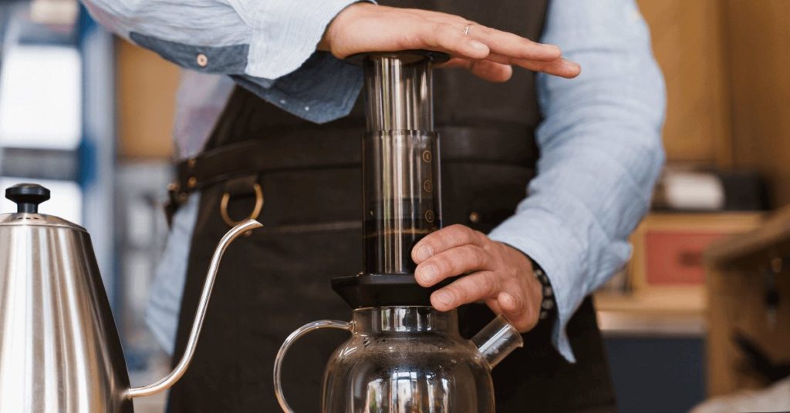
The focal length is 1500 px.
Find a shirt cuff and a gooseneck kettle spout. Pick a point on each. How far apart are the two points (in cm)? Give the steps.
Shirt cuff: pixel (553, 263), depth ≈ 150.2 cm
Gooseneck kettle spout: pixel (199, 314), depth ≈ 127.1 cm
Gap across the image ≈ 32.5 cm
Depth gap = 150.2 − 127.1 = 23.1 cm
Straight-line distance = √(gap across the image² + depth gap²) = √(32.5² + 23.1²) = 39.9 cm
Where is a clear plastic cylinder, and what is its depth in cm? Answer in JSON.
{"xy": [399, 159], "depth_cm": 124.1}
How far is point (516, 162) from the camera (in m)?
1.68
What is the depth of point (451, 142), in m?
1.65
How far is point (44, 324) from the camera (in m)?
1.20
